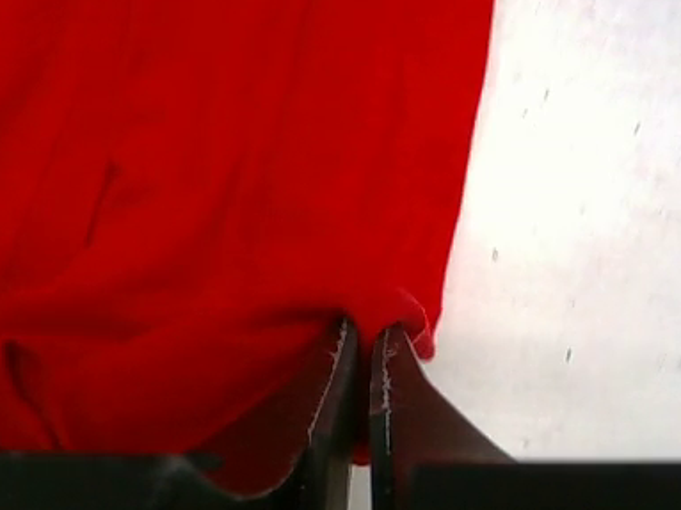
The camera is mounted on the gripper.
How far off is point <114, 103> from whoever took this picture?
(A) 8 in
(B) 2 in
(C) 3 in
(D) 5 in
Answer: (A) 8 in
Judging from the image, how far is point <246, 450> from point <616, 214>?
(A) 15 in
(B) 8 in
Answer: (B) 8 in
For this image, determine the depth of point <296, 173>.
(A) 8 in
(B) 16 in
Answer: (A) 8 in
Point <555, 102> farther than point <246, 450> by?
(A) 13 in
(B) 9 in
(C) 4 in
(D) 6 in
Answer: (D) 6 in
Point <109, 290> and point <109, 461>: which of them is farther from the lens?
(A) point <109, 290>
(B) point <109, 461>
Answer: (A) point <109, 290>
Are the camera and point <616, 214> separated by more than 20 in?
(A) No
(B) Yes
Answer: (A) No
